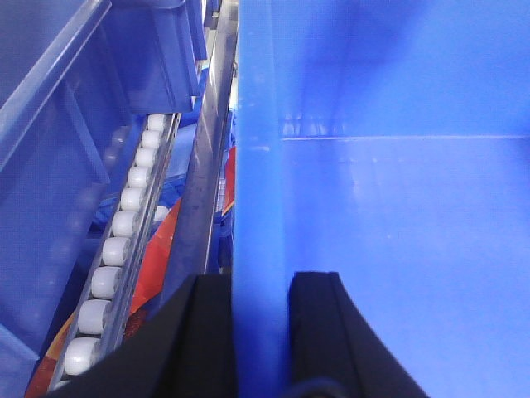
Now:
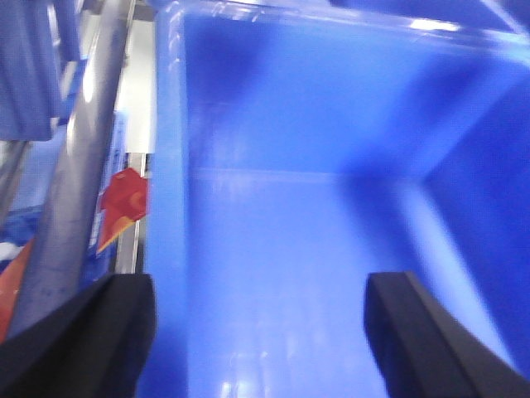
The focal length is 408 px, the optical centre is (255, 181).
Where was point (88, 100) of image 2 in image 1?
[212, 83]
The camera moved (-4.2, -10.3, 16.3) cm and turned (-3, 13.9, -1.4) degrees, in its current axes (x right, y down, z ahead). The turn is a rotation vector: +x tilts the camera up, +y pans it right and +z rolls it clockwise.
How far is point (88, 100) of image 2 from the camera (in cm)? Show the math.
In image 1: (212, 83)
Lens distortion: small
With the camera's turn undone = (212, 83) rotated by (3, -13.9, 1.4) degrees = (109, 51)
Parallax in y = 51 − 100 = -49 px
Pixels from centre = 51 − 181 = -130 px
Depth = (focal length × move down − pixels from centre × move ahead) ÷ parallax = (408 × (-10.3) − (-130) × 16.3) ÷ (-49) = (-4202.4 − (-2119)) ÷ (-49) = -2083.4 ÷ (-49) = 42.5 cm
